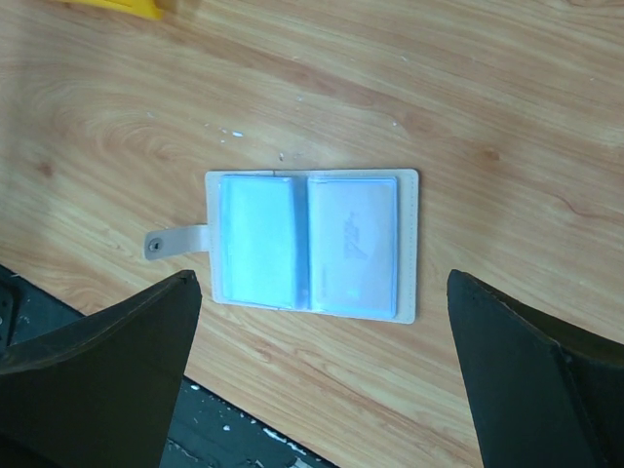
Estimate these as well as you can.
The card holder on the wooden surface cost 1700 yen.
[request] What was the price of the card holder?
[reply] 1700 yen
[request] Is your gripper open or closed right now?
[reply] My gripper is open.
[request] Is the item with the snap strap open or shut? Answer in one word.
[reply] Open
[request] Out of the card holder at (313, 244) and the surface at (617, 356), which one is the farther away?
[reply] The card holder at (313, 244).
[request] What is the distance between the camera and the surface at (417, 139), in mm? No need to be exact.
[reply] ~266 mm.
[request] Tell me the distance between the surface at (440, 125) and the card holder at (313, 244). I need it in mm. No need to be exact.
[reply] ~115 mm.
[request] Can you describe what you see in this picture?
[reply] A pale card holder with clear bluish sleeves and a snap strap lies spread out on a wooden surface between two dark gripper fingers, with part of something yellow at the top left.
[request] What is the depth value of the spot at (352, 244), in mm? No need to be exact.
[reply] ~286 mm.
